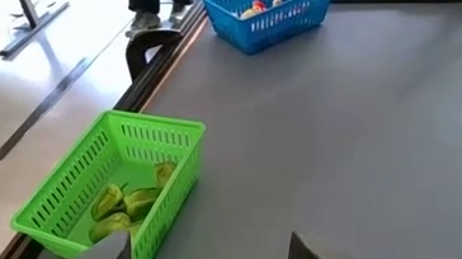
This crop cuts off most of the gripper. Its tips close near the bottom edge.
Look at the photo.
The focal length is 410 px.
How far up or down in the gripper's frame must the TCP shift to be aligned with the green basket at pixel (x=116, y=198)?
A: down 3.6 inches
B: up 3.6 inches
A
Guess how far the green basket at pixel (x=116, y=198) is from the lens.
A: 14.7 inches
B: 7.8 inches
A
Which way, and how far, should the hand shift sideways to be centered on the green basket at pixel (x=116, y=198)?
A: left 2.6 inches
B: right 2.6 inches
A
